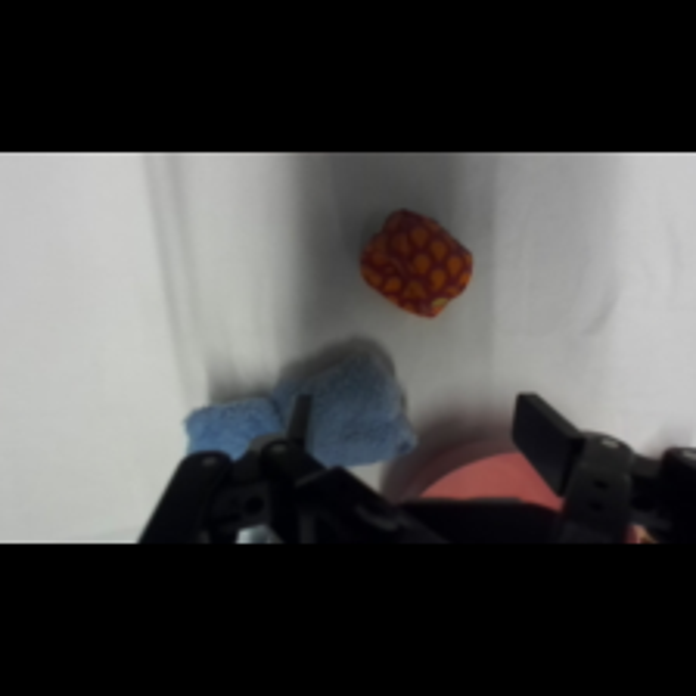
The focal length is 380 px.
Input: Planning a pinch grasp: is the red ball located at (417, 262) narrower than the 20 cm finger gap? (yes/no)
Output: yes
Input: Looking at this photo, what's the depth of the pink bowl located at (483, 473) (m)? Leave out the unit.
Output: 0.312
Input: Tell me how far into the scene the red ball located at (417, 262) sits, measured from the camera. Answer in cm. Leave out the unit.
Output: 23.0
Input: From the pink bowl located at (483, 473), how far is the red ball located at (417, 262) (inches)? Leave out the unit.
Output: 7.5
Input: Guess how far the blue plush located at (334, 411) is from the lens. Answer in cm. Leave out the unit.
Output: 25.4
